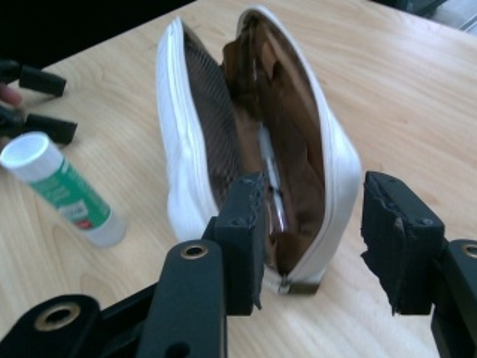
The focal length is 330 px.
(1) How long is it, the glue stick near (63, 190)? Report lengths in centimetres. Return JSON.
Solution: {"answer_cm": 9.6}
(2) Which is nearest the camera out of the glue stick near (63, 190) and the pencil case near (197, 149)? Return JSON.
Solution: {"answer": "pencil case"}
